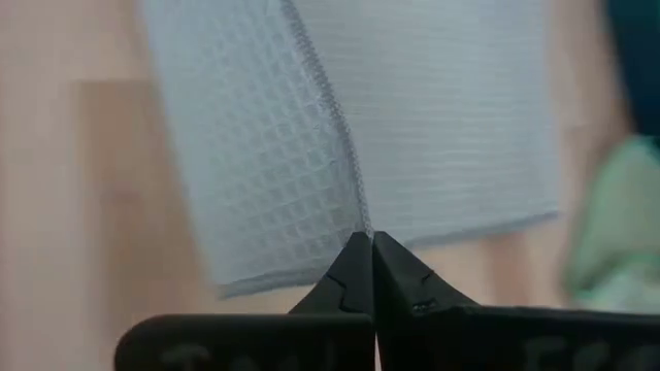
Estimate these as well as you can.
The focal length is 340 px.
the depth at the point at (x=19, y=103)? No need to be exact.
Looks like 15 centimetres.
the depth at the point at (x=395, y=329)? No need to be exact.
Looks like 7 centimetres.
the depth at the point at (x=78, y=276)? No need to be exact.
Looks like 15 centimetres.
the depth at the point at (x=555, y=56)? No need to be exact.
Looks like 27 centimetres.
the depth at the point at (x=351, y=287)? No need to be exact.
Looks like 7 centimetres.
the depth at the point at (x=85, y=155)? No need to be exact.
Looks like 15 centimetres.
